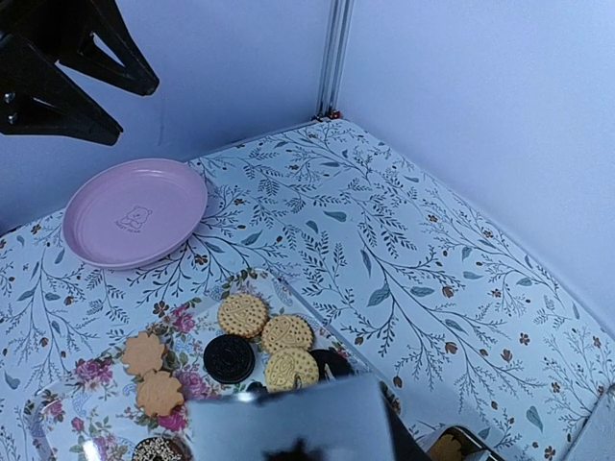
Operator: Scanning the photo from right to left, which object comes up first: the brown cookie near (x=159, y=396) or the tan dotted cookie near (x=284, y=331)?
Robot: the tan dotted cookie
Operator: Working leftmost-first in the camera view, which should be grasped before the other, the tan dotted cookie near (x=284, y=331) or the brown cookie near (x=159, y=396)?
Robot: the brown cookie
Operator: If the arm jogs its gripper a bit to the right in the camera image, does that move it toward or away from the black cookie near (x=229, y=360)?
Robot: away from
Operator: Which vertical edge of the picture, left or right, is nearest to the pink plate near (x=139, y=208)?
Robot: left
